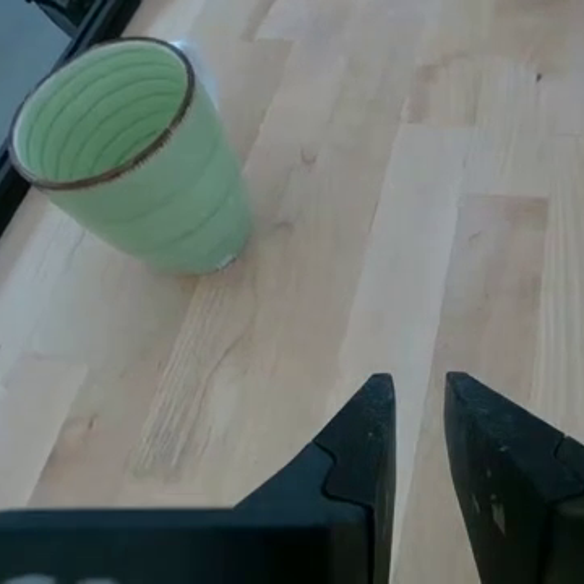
Q1. The green mug — depth? Round it. Use a full sentence.
A1. The distance between the lens and the green mug is 28 cm.

Q2. Gripper needs to go left or right to reach the green mug? Use a full sentence.
A2. To bring the tool in line with the green mug, nudge it left.

Q3. Robot, how far up or down in your own frame do you need to shift to line up with the green mug? Round it. Use a full sentence.
A3. The gripper's vertical error to the green mug, expressed in its own frame, is 4 cm up.

